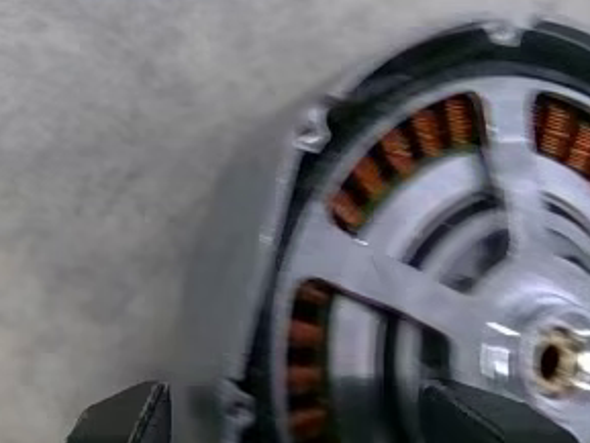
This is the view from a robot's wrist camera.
Q: What's the depth of pixel x=27, y=441 in this frame? Report lengths in m. Roughly is fine. Leave out the unit.
A: 0.11
Q: Compute the norm of the vector from pixel x=88, y=137 to pixel x=503, y=388. Report lengths in m. Roughly is fine. Leave out the unit.
A: 0.07
Q: For this photo, is pixel x=423, y=37 or pixel x=203, y=39 closer to the camera?
A: pixel x=423, y=37
Q: Estimate the distance from the camera to pixel x=92, y=47. Report lengths in m. Roughly is fine. Leave out the unit.
A: 0.12
Q: Could you work out the distance between pixel x=80, y=47 and pixel x=423, y=37? Report lengths in m. Roughly is fine. Leave out the unit.
A: 0.05
